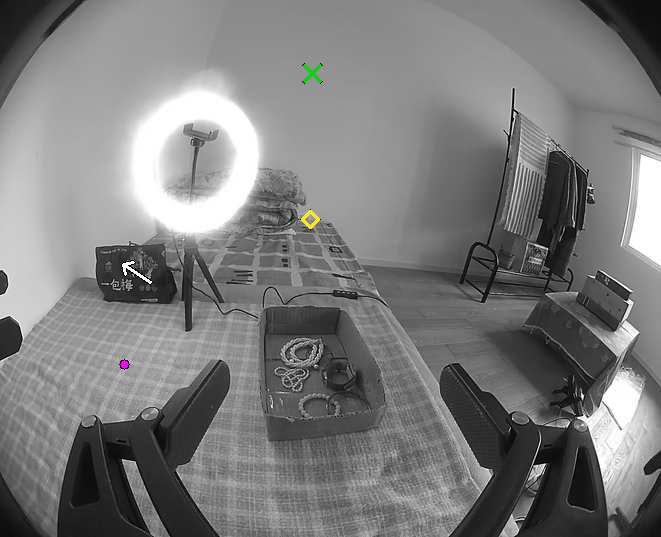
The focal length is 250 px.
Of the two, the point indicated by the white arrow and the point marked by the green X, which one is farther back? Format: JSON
{"answer": "point marked by the green X"}
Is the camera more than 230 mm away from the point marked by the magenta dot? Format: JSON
{"answer": true}
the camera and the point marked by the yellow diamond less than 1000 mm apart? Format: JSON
{"answer": false}
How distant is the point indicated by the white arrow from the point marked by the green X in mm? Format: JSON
{"answer_mm": 1612}
